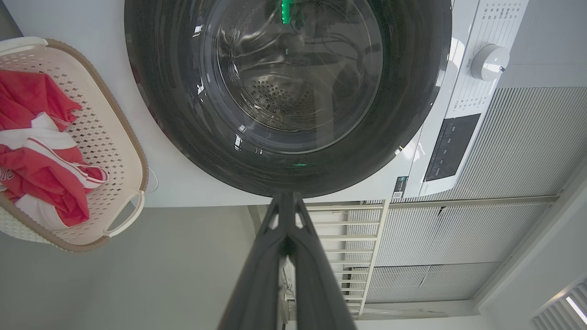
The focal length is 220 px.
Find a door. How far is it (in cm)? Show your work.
Location: (174, 115)
Opposite edges: (148, 98), (434, 98)
Size in the image = 434 - 148 = 286 px
True size: about 47.4 cm
Depth = focal length * true size / size in the image = 220 * 47.4 / 286 = 36.5 cm
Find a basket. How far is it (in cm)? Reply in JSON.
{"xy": [133, 151], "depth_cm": 46.2}
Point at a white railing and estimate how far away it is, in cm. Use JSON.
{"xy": [348, 238], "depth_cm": 207.2}
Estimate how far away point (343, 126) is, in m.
0.432
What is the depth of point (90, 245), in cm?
33.9
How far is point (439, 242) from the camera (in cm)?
214.9
